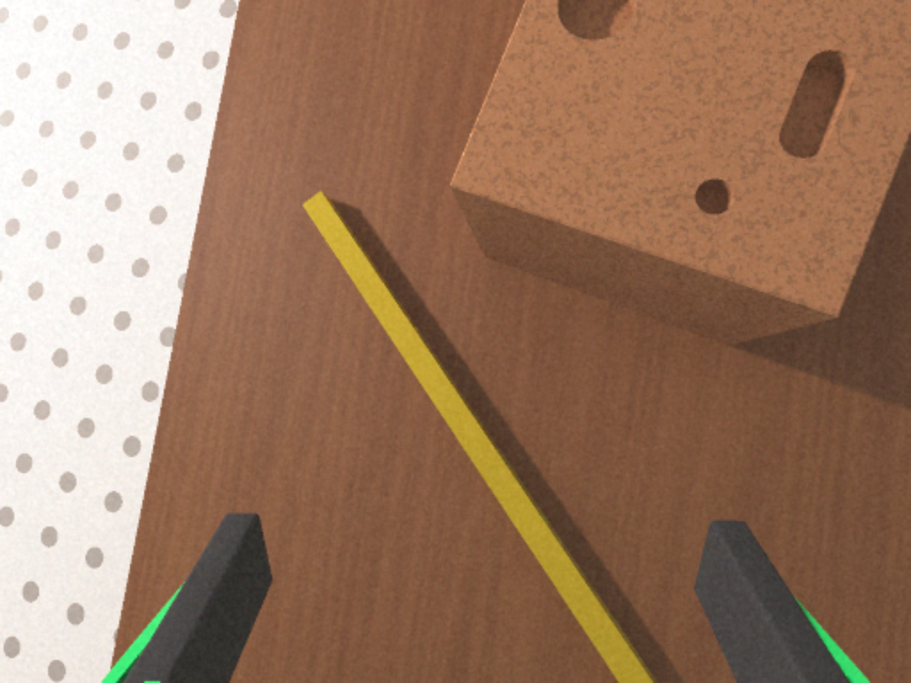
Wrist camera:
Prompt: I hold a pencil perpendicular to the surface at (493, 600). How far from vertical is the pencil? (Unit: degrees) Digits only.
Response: 0

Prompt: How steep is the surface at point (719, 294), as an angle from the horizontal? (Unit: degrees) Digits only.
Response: 90

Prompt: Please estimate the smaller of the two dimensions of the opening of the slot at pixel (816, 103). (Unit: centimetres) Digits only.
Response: 1

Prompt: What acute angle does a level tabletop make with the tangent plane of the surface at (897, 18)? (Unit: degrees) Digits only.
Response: 0

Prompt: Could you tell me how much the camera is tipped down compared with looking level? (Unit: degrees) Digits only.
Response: 78

